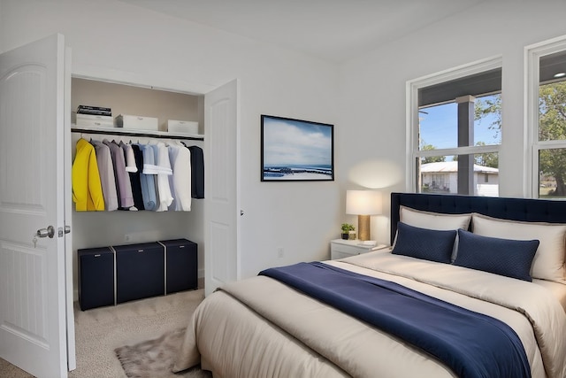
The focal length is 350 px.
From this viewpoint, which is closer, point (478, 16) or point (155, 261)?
point (478, 16)

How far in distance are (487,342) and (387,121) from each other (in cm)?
278

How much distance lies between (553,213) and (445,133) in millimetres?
1267

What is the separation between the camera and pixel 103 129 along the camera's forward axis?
3.41 metres

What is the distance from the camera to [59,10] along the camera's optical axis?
2674mm

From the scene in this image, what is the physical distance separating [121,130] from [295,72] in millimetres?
2024

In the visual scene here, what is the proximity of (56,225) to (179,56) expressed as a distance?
1940mm

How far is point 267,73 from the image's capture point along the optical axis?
3830 mm

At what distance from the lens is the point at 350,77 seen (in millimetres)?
4266

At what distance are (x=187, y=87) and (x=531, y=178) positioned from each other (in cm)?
309

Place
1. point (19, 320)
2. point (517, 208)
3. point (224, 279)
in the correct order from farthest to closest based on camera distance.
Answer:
1. point (224, 279)
2. point (517, 208)
3. point (19, 320)

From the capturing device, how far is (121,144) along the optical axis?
348 centimetres

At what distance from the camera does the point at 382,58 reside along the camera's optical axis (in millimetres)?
3875

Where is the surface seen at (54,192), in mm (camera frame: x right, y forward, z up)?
(-1328, 2012, -21)

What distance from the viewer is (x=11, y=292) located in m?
2.25

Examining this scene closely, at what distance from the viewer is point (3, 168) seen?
7.45ft

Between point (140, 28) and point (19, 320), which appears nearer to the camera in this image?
point (19, 320)

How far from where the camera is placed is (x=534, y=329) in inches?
68.1

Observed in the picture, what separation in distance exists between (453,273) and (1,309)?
3019 millimetres

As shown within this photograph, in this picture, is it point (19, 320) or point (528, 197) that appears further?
point (528, 197)

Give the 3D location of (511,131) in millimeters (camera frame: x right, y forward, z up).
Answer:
(1889, 2861, 475)

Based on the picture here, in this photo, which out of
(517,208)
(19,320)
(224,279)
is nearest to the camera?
(19,320)

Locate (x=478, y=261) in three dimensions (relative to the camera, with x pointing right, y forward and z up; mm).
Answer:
(1361, 2406, -504)
